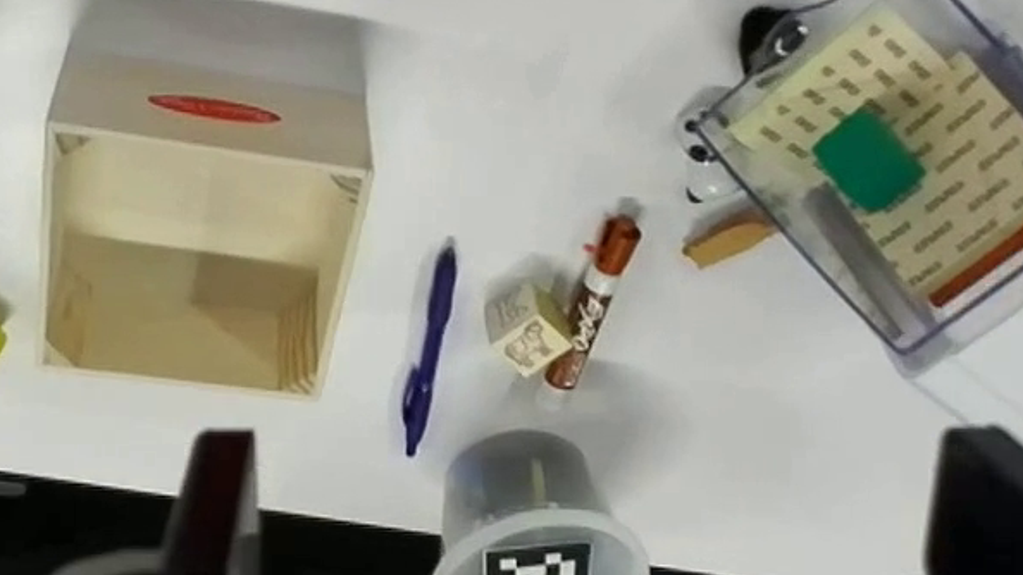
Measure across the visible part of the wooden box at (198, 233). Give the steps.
True span ≈ 17.7 cm
Edge pixels: (181, 381), (227, 0)
Span in the image = √((227 - 181)² + (381 - 0)²) = 384 px
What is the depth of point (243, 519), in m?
0.135
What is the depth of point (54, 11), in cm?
52.9
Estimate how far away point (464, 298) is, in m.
0.637
